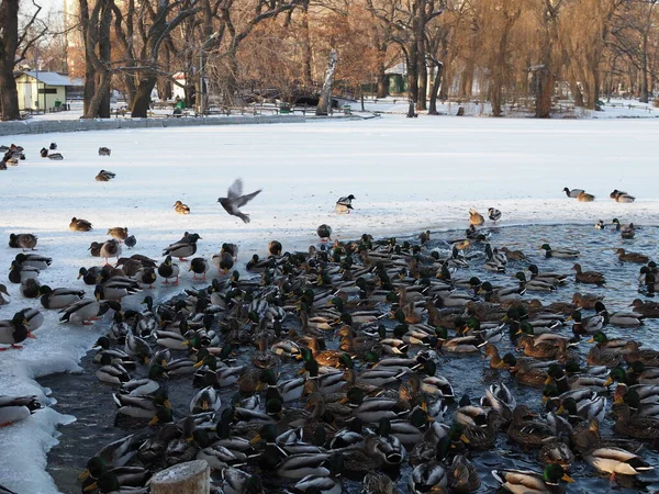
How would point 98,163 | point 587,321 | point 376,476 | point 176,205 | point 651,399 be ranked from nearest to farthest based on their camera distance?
1. point 376,476
2. point 651,399
3. point 587,321
4. point 176,205
5. point 98,163

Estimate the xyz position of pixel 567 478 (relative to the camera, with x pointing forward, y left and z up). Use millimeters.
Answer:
(5406, -1633, -1588)

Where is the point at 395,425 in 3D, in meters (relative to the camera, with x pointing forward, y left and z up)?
(5.98, -0.51, -1.36)

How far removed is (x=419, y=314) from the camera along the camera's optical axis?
29.9 ft

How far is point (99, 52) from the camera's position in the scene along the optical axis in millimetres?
38656

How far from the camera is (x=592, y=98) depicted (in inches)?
2115

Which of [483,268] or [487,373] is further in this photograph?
[483,268]

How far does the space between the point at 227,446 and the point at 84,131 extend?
3076 cm

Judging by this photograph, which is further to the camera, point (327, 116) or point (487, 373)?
point (327, 116)

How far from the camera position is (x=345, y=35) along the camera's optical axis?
202 feet

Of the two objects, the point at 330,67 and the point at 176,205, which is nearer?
the point at 176,205

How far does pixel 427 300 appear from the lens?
9500 millimetres

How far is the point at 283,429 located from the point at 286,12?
56.3 m

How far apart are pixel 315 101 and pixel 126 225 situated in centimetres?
4873

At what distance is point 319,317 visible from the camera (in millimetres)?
8836

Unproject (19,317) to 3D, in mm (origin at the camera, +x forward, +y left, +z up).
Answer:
(7559, 2980, -680)

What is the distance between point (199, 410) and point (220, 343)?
1.92 metres

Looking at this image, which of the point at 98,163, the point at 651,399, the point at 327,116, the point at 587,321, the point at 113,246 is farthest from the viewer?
the point at 327,116

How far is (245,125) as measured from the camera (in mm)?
40625

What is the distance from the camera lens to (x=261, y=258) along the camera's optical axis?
11430 mm

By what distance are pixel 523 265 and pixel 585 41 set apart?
146 ft

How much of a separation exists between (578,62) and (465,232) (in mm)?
42554

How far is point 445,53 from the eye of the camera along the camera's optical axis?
60.7 meters
